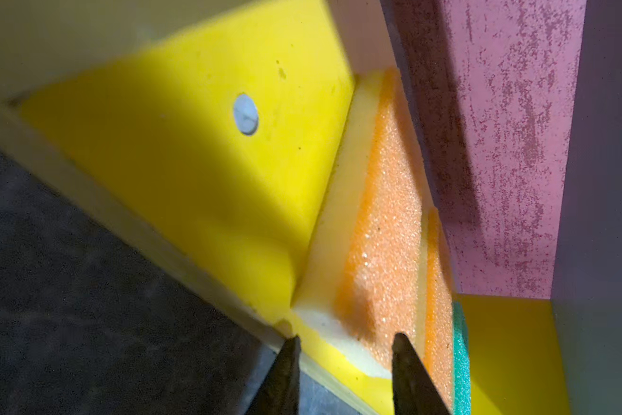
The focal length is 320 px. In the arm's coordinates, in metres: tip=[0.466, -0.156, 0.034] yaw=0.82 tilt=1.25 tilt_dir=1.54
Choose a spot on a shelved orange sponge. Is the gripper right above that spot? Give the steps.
Shelved orange sponge: at (356, 301)
Going straight down, the gripper lands at: (269, 345)
Error right in the image ≈ 0.002 m
Error up in the image ≈ 0.014 m
Image right, in the arm's axes = (cos(yaw), sin(yaw)) = (cos(0.82), sin(0.82)) = (0.682, 0.731)
Image up, in the arm's axes = (-sin(yaw), cos(yaw)) = (-0.731, 0.682)
Move = error right × image right + error up × image up = 0.002 × (0.682, 0.731) + 0.014 × (-0.731, 0.682) = (-0.009, 0.011) m
Goal = tip + move = (0.466, -0.156) + (-0.009, 0.011) = (0.457, -0.145) m
Length of the move = √((-0.009)² + 0.011²) = 0.014 m
Lined up (within 0.02 m)? 0.014 < 0.02, so yes
